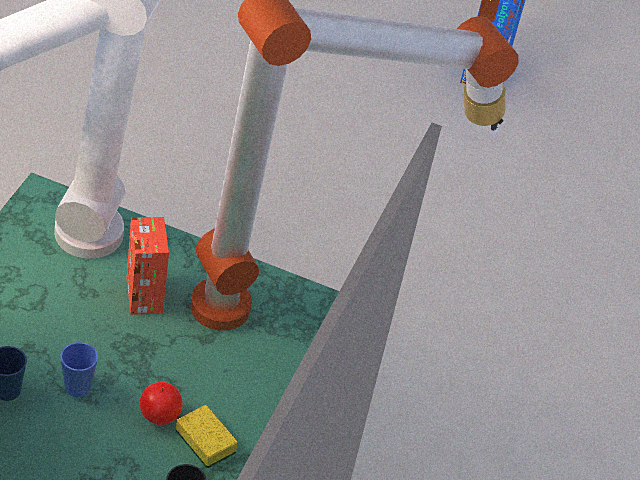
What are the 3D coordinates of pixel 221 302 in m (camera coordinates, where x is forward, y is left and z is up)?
(3.099, 0.192, -0.122)

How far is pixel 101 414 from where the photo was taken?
115.82 inches

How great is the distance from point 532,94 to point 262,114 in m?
2.153

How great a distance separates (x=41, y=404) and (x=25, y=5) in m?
2.092

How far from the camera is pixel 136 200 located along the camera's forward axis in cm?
422.9

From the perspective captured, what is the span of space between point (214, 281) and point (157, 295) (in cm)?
13.9

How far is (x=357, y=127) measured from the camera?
4.559m

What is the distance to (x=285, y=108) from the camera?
457.4 centimetres

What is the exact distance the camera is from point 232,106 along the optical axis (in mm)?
4548

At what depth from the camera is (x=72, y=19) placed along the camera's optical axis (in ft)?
9.072

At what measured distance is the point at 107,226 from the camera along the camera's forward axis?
3.159 meters

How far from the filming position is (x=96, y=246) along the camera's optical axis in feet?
10.464

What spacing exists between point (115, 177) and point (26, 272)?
0.266 metres

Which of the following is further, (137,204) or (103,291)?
(137,204)

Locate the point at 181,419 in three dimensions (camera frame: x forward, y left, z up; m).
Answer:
(2.915, 0.255, -0.330)

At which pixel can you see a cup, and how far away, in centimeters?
[78,368], 297.5 centimeters

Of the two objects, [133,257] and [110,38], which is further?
[133,257]

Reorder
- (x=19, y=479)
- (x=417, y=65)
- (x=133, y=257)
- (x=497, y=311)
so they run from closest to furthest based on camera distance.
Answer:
1. (x=19, y=479)
2. (x=133, y=257)
3. (x=497, y=311)
4. (x=417, y=65)
